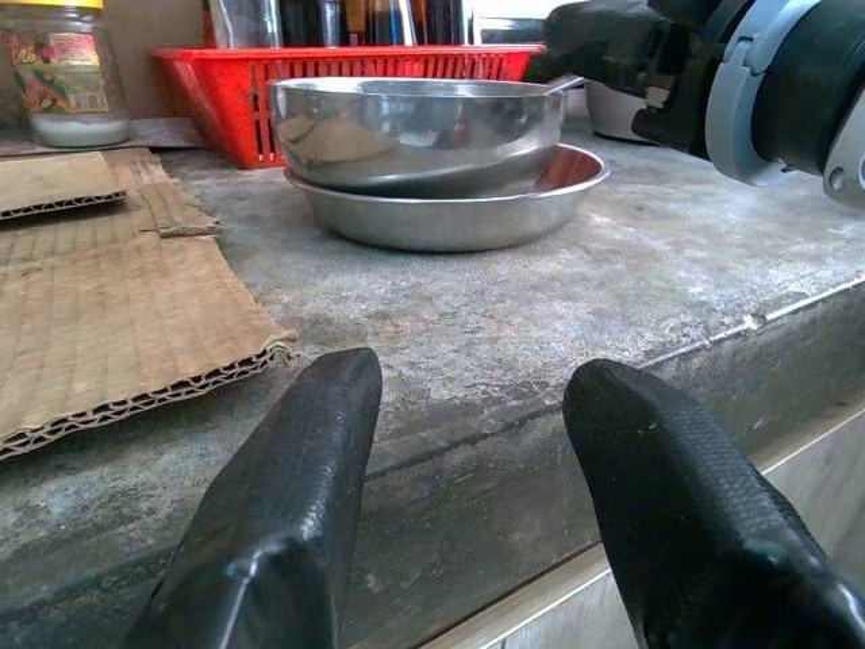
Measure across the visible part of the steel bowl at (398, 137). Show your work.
Actual size ≈ 13.3 cm
Opposite edges: (276, 134), (558, 141)
Apparent size = √((558 - 276)² + (141 - 134)²) = 282 px
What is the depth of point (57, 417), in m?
0.12
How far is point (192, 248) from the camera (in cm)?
23.5
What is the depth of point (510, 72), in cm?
48.8
